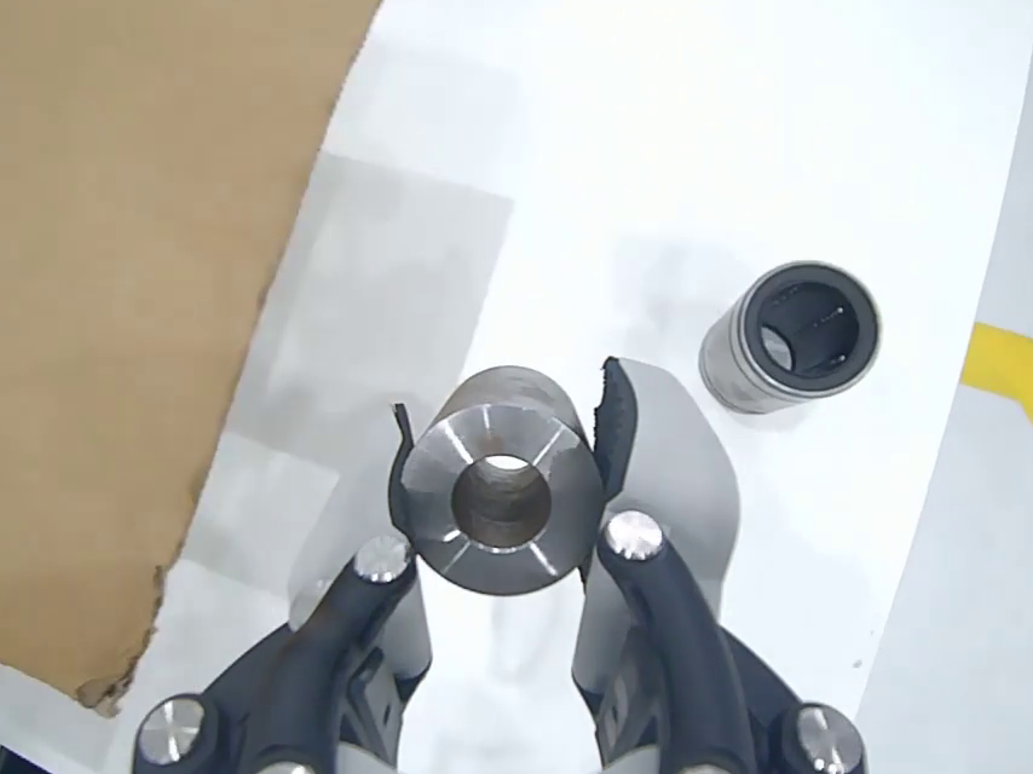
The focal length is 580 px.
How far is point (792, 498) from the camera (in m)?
0.268
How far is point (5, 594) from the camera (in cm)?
14.2
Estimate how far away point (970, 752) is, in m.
0.775
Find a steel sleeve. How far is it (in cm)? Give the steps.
Location: (506, 501)
Opposite edges: (410, 518), (590, 450)
Span in pixels = √((590 − 410)² + (518 − 450)²) = 192 px
True span ≈ 3.3 cm
Depth = focal length × true span ÷ span in pixels = 580 × 3.3 ÷ 192 = 10.0 cm
